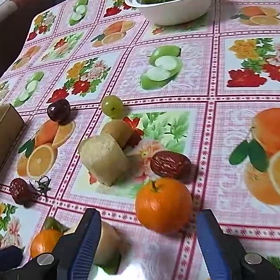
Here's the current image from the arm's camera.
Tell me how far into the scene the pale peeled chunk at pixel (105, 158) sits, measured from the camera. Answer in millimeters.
Approx. 172 mm
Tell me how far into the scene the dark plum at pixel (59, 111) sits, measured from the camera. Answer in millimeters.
Approx. 255 mm
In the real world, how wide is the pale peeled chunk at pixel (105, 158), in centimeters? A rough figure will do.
Approx. 4 cm
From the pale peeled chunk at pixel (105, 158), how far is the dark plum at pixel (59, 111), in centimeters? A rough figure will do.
Approx. 12 cm
